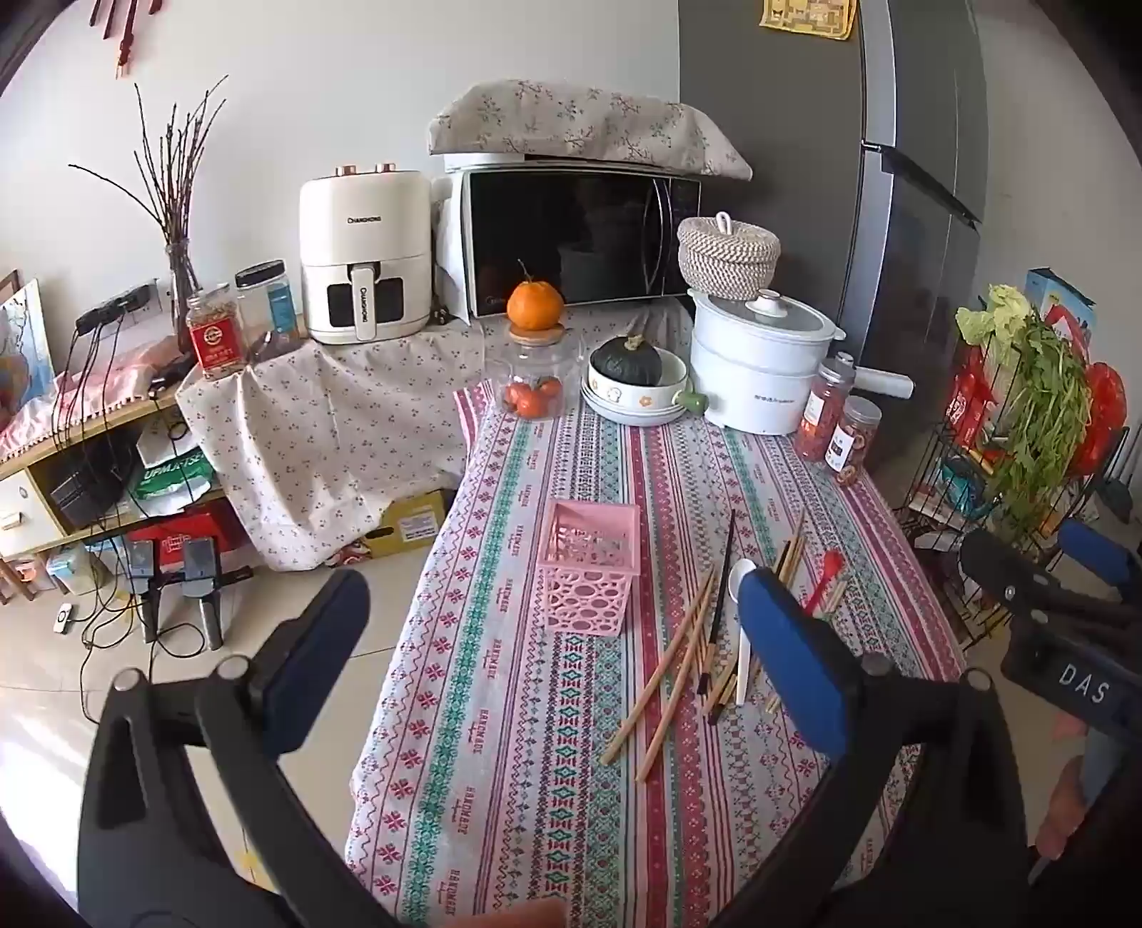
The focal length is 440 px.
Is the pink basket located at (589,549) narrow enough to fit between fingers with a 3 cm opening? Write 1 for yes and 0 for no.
0
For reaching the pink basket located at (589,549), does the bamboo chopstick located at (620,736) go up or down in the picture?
up
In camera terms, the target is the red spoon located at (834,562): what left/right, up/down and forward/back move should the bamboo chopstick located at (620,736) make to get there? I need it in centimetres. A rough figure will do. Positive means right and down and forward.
27, -9, 13
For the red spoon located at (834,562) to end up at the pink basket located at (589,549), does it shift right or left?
left
